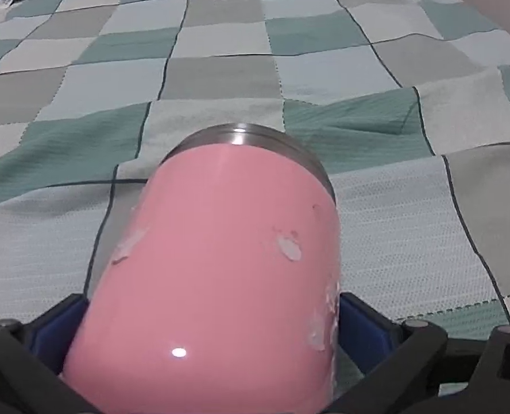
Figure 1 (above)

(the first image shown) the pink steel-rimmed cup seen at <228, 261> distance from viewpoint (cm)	10.1
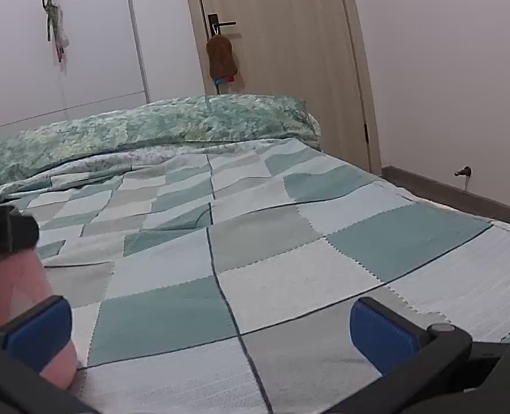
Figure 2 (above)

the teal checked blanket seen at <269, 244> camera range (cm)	39.1
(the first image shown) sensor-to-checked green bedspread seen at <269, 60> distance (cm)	37.7
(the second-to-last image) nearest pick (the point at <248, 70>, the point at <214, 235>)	point at <214, 235>
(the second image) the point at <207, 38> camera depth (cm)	211.8
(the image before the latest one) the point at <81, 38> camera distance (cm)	44.2
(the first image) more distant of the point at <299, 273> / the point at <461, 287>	point at <461, 287>
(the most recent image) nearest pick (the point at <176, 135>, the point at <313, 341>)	point at <313, 341>
